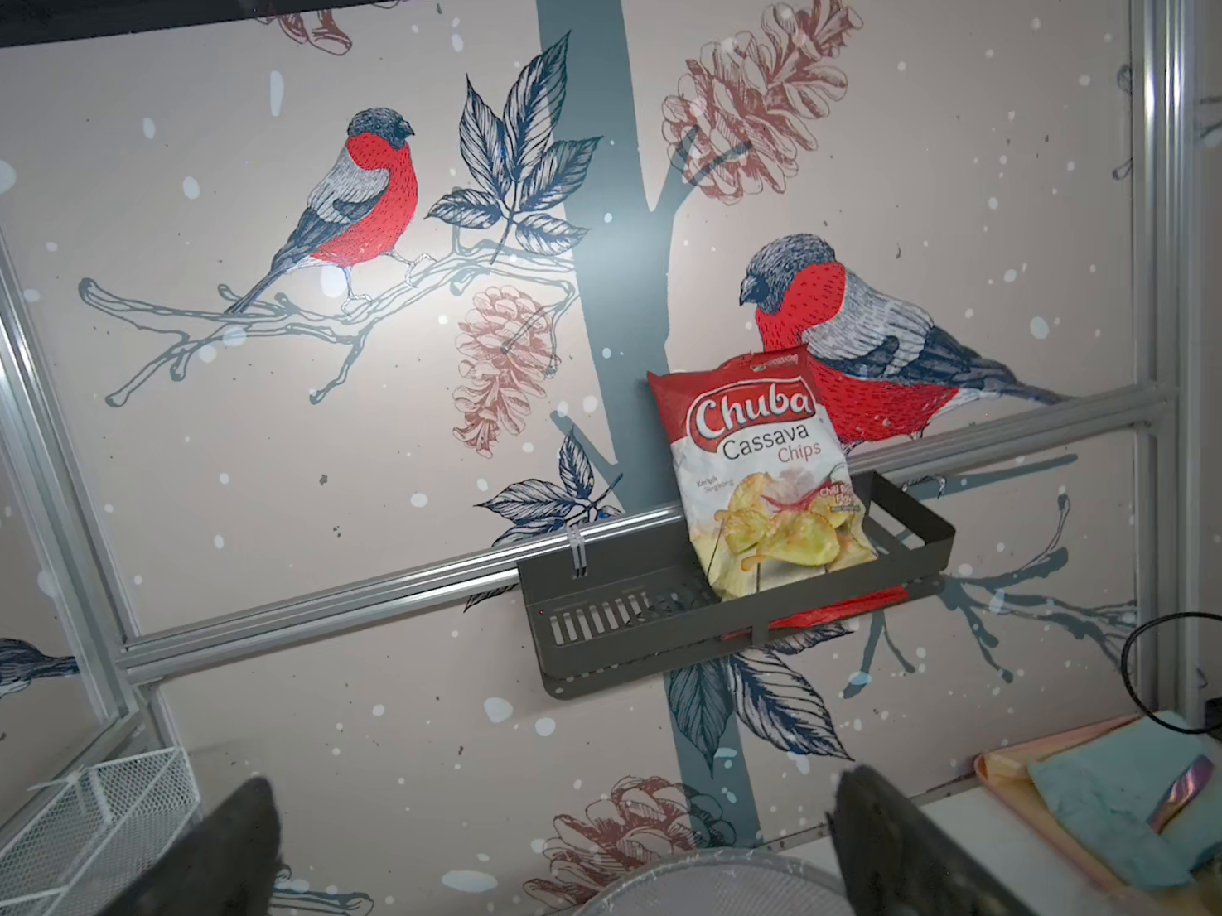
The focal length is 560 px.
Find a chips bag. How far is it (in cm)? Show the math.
Location: (775, 511)
Edges: (734, 359), (792, 580)
Size in the image = sqrt((792 - 734)^2 + (580 - 359)^2) = 228 px
Physical size ≈ 22.6 cm
Depth = focal length * physical size / size in the image = 560 * 22.6 / 228 = 55.5 cm
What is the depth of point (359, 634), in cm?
61.6
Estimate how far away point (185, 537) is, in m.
0.568
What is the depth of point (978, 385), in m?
0.673
